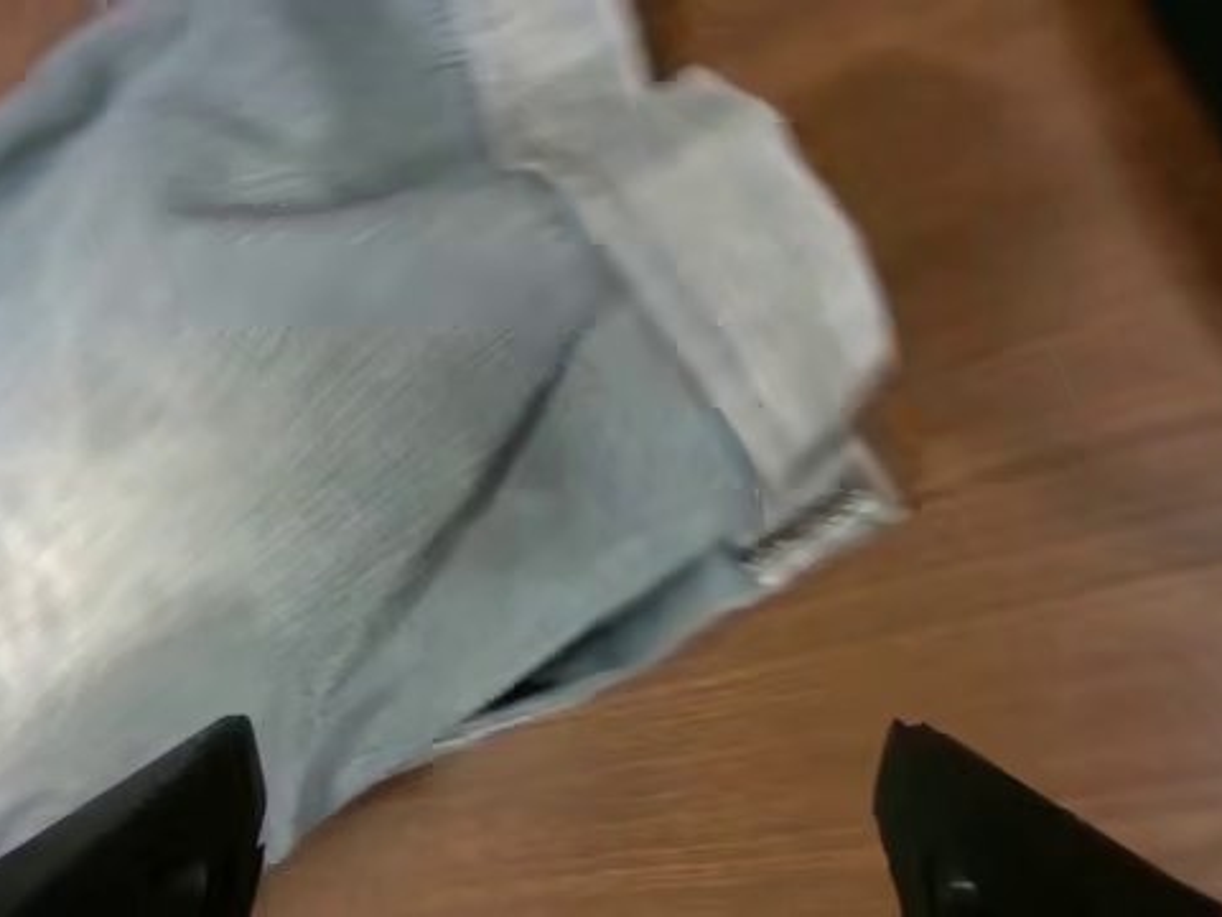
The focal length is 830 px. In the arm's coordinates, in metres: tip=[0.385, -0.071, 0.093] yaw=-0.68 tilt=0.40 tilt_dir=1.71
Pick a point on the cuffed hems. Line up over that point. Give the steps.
Cuffed hems: at (765, 230)
Spot straight below the gripper: (723, 537)
Gap right in the picture ~ 0.008 m
Gap up in the picture ~ 0.070 m
Picture right, in the arm's axes = (cos(yaw), sin(yaw)) = (cos(-0.68), sin(-0.68)) = (0.778, -0.629)
Picture up, in the arm's axes = (-sin(yaw), cos(yaw)) = (0.629, 0.778)
Move = gap right * picture right + gap up * picture up = 0.008 * (0.778, -0.629) + 0.070 * (0.629, 0.778) = (0.050, 0.049) m
New position = tip + move = (0.385, -0.071) + (0.050, 0.049) = (0.435, -0.022) m
Distance to move = sqrt(0.050**2 + 0.049**2) = 0.070 m
Lined up to begin with (within 0.02 m)? 0.070 >= 0.02, so no
